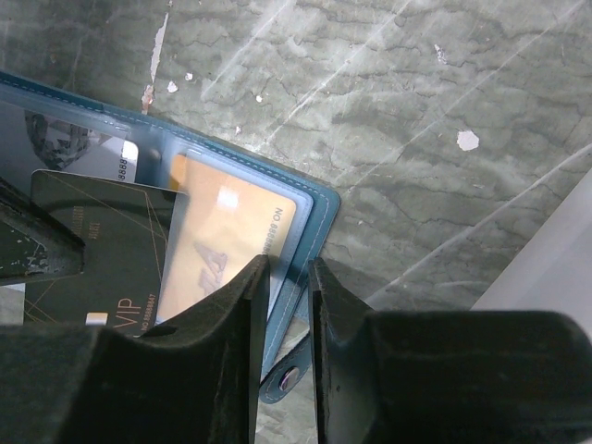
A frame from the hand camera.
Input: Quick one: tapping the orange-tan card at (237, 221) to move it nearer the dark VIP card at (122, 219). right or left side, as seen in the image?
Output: Right
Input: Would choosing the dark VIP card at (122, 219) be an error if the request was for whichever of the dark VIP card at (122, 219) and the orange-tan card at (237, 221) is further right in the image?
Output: Yes
